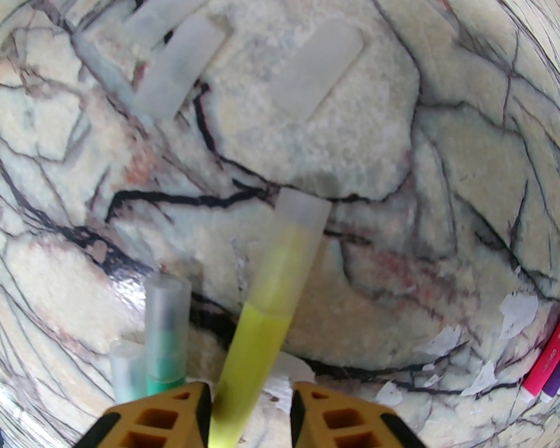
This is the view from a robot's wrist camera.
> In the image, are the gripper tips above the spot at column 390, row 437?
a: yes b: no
a
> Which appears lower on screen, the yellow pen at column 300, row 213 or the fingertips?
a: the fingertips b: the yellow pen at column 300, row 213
a
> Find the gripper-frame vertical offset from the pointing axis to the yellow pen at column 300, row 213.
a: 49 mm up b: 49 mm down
a
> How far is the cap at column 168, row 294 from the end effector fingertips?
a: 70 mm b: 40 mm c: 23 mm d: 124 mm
b
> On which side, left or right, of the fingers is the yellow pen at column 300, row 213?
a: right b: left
a
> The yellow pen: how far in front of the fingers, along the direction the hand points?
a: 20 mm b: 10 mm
a
